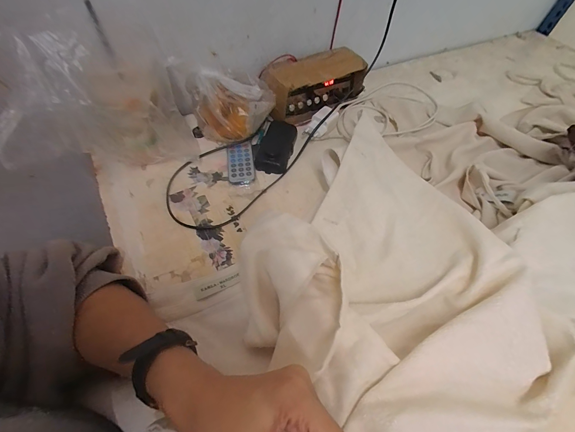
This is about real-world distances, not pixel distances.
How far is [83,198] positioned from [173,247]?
25.7cm

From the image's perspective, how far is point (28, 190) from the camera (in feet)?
1.496

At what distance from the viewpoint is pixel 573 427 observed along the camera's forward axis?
0.901 ft

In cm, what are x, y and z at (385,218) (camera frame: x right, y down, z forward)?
(12.5, 0.4, 35.8)

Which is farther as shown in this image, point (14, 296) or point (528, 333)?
point (528, 333)

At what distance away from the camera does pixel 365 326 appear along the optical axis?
0.282m

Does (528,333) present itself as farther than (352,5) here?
No

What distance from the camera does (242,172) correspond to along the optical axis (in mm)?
423

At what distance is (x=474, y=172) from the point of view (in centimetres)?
42.5

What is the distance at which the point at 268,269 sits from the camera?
0.903 feet

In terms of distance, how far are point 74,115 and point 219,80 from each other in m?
0.200

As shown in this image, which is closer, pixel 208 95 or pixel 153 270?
pixel 153 270

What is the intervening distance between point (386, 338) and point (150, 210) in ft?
1.102

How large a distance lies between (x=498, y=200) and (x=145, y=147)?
1.679ft

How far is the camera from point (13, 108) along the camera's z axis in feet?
0.915

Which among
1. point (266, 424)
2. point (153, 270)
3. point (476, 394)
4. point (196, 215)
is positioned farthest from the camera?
point (196, 215)

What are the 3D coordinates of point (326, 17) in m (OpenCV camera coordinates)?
(0.069, -0.352, 0.499)

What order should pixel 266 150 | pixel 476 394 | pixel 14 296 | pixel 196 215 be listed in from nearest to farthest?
pixel 14 296 < pixel 476 394 < pixel 196 215 < pixel 266 150

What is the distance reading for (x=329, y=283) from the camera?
0.323 meters

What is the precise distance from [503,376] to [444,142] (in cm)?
35.6

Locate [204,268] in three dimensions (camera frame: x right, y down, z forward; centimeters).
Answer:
(-10.2, 6.4, 34.2)

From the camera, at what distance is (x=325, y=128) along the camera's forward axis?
47.0 centimetres

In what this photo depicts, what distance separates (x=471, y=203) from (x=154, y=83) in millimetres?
470
